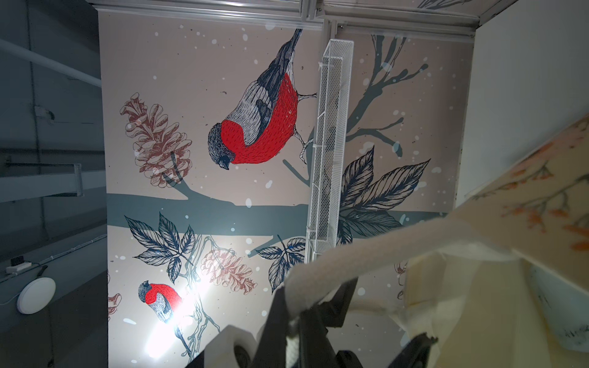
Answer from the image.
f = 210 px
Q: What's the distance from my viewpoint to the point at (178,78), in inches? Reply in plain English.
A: The z-distance from the camera to the point at (178,78) is 21.6 inches.
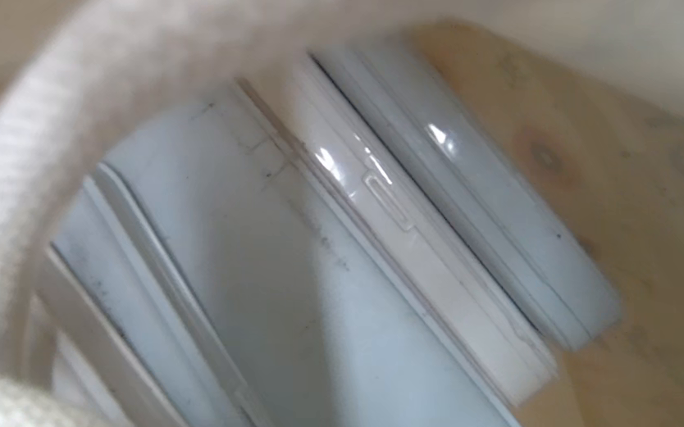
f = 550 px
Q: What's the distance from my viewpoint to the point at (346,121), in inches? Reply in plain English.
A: The z-distance from the camera to the point at (346,121) is 8.6 inches.
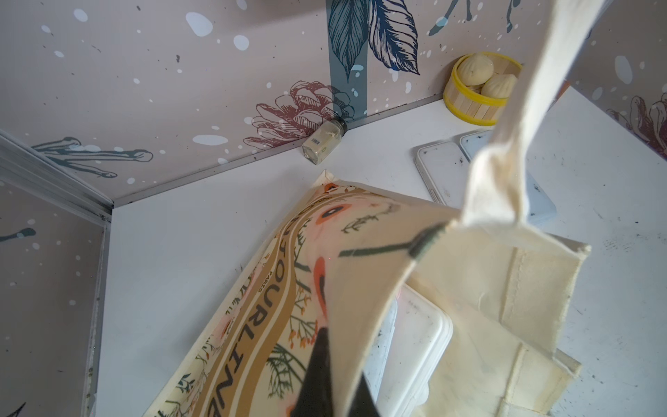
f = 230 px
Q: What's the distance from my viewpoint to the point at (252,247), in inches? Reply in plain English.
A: The z-distance from the camera to the point at (252,247) is 17.1 inches.
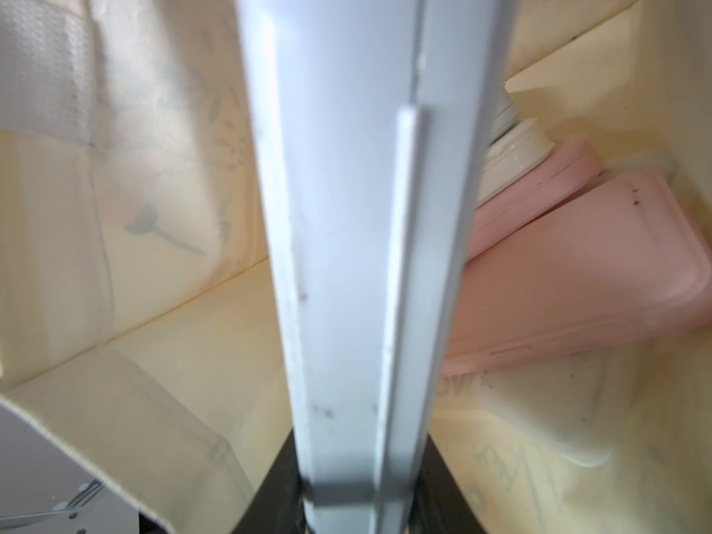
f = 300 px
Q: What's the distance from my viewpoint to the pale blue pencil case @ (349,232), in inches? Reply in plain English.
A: The z-distance from the camera to the pale blue pencil case @ (349,232) is 1.9 inches.
